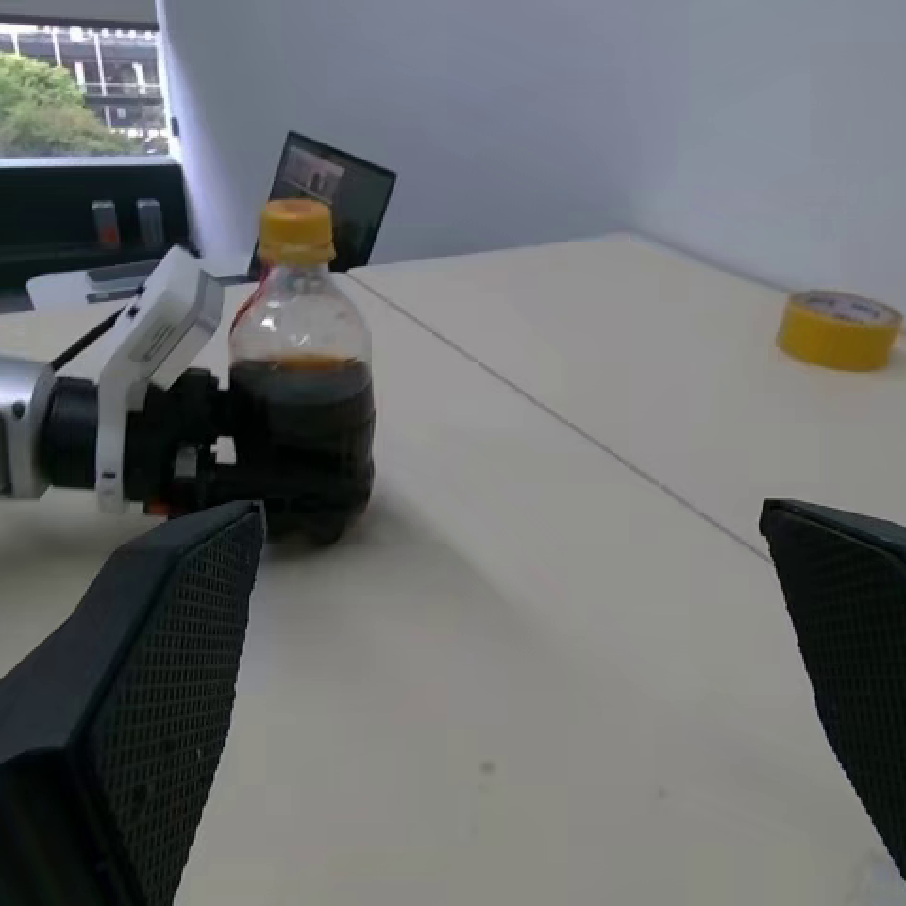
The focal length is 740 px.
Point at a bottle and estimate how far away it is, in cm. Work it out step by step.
Location: (299, 338)
Endpoints: (302, 201), (302, 535)
Span in the image = 535 - 201 = 334 px
True span ≈ 14.8 cm
Distance from the camera = focal length · true span / span in the image = 740 · 14.8 / 334 = 32.8 cm
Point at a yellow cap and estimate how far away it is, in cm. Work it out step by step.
Location: (293, 225)
Endpoints: (259, 232), (331, 232)
Span in the image = 331 - 259 = 72 px
True span ≈ 2.9 cm
Distance from the camera = focal length · true span / span in the image = 740 · 2.9 / 72 = 29.8 cm
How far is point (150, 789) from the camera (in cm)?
6.6
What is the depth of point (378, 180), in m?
0.801
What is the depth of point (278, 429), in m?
0.321
